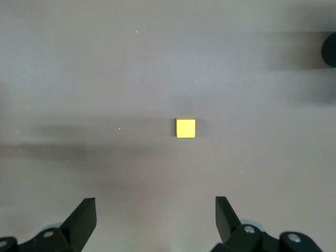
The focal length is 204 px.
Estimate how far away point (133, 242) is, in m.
0.67
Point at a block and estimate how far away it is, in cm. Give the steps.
Position in the image: (185, 127)
Edges: (175, 127), (196, 127)
Span in pixels = 196 - 175 = 21 px
True span ≈ 5.5 cm
Distance = focal length · true span / span in pixels = 204 · 5.5 / 21 = 53.4 cm
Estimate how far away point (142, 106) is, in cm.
58.8
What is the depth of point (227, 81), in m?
0.57
